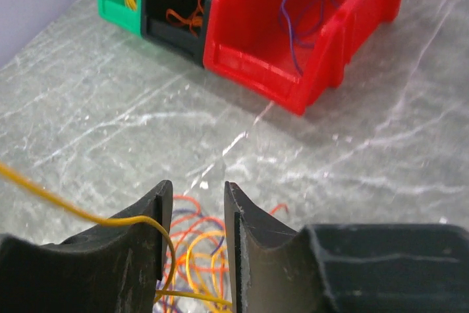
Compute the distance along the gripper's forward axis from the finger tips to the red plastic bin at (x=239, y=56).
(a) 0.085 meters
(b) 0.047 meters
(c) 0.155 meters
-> (c)
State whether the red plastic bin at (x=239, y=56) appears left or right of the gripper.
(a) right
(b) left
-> (a)
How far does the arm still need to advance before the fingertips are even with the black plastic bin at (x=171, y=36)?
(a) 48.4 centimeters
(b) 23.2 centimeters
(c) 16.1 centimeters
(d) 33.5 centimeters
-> (b)
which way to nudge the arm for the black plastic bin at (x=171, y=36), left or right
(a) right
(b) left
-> (b)
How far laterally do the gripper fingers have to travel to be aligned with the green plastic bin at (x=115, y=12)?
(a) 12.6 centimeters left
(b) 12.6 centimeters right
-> (a)
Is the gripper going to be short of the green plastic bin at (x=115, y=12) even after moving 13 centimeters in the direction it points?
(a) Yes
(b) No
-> (a)
